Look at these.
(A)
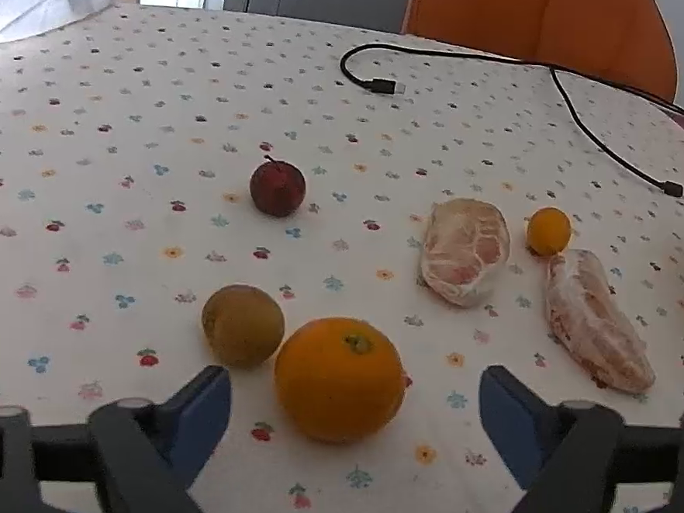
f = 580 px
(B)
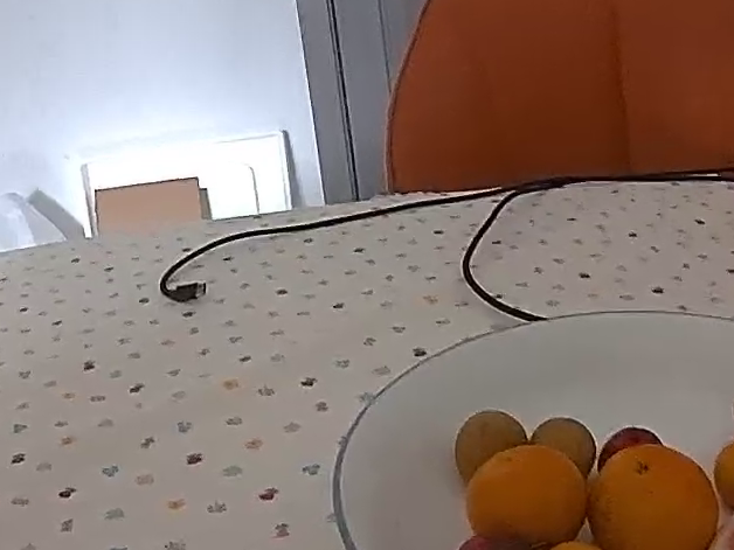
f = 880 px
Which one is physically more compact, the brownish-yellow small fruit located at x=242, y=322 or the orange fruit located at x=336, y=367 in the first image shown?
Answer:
brownish-yellow small fruit
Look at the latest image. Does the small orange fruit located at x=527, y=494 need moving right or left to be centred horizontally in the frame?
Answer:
left
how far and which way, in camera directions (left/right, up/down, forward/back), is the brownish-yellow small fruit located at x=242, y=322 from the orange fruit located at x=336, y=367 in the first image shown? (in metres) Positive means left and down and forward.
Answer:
0.031, -0.010, 0.019
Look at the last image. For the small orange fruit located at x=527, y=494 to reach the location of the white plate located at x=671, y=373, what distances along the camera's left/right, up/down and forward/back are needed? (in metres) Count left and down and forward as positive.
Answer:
-0.077, -0.038, 0.069
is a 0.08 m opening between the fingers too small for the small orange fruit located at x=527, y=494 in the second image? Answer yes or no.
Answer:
no
